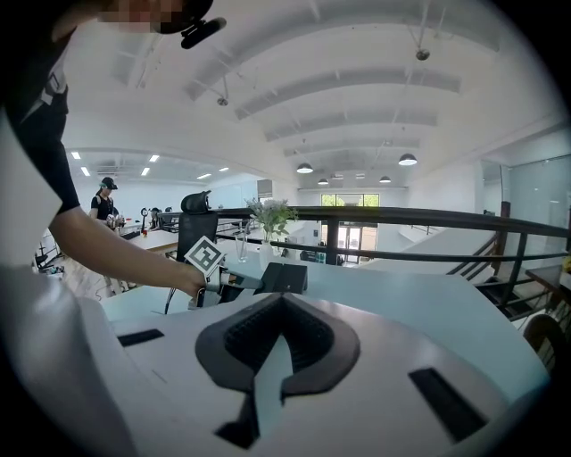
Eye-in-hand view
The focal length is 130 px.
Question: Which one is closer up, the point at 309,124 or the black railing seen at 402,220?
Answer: the black railing seen at 402,220

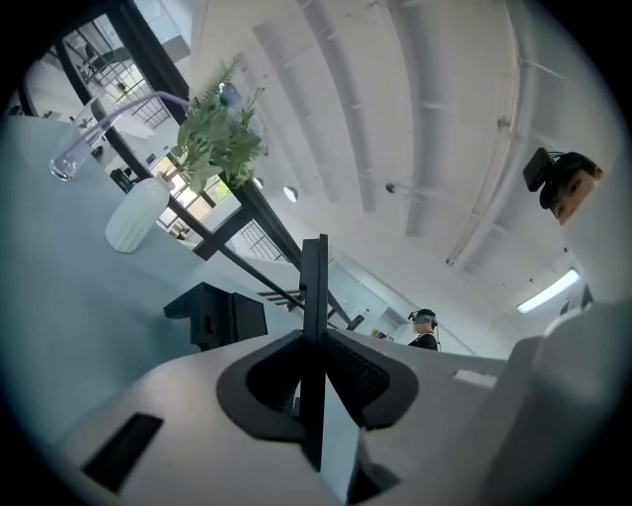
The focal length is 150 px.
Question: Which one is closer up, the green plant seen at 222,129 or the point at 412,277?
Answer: the green plant seen at 222,129

